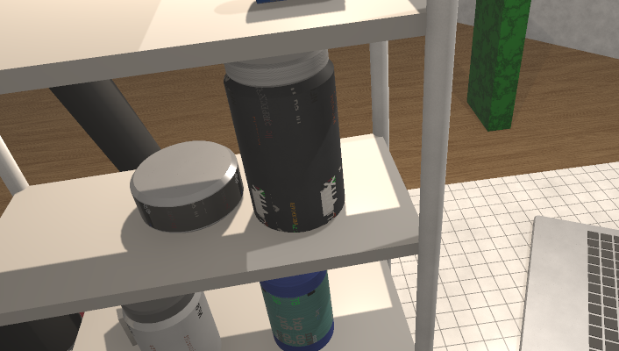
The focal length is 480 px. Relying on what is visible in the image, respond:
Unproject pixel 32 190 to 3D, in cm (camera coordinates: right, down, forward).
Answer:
(-25.0, 1.4, 44.8)

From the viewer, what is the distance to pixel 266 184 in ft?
1.100

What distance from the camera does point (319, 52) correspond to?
293 mm

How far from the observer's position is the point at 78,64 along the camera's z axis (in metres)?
0.241

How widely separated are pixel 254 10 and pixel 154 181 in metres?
0.168

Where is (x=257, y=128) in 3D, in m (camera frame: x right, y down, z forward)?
(-0.033, -0.030, 0.307)

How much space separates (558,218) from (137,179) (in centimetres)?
69.7

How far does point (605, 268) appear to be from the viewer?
705mm

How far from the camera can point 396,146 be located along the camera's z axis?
7.714 feet

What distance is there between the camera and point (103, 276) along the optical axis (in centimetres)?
35.2

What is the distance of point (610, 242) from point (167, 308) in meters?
0.686

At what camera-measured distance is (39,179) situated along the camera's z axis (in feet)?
8.088

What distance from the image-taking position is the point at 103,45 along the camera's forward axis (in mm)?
252

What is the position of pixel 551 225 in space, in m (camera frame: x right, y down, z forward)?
(0.404, 0.083, 0.790)

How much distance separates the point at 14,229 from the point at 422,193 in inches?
12.97

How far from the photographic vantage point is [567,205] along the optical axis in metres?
0.839

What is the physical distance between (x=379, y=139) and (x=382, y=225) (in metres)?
0.119

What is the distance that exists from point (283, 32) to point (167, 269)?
19.6 cm
